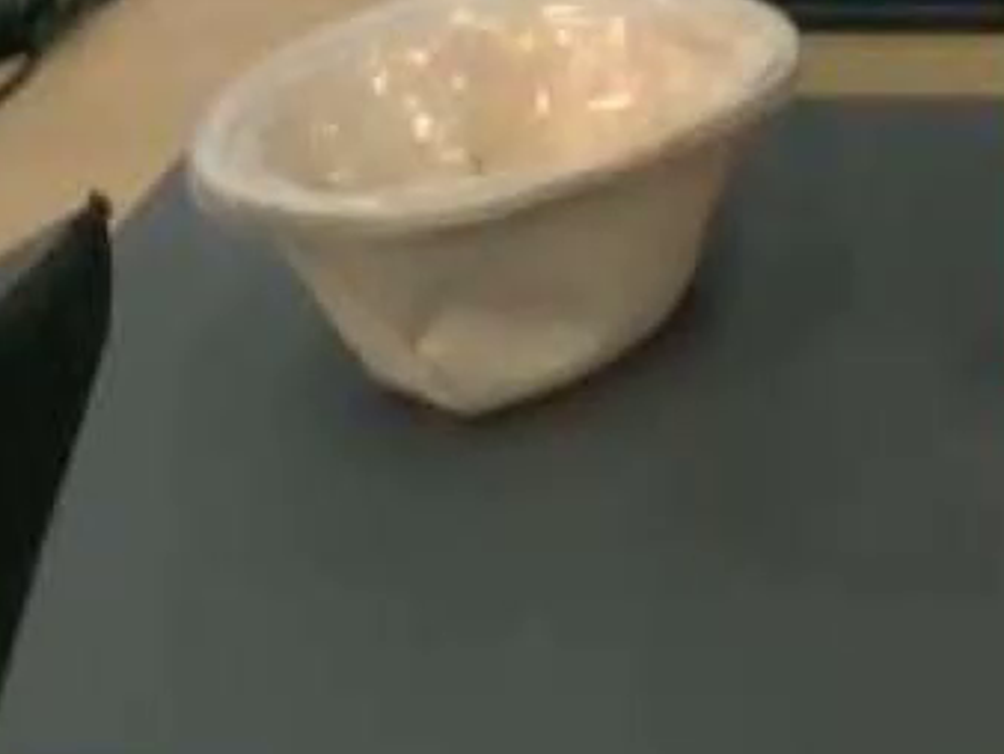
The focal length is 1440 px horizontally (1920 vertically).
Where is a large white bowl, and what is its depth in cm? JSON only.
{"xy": [450, 212], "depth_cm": 37.3}
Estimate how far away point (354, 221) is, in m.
0.372
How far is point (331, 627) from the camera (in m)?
0.358
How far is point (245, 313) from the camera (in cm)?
50.2
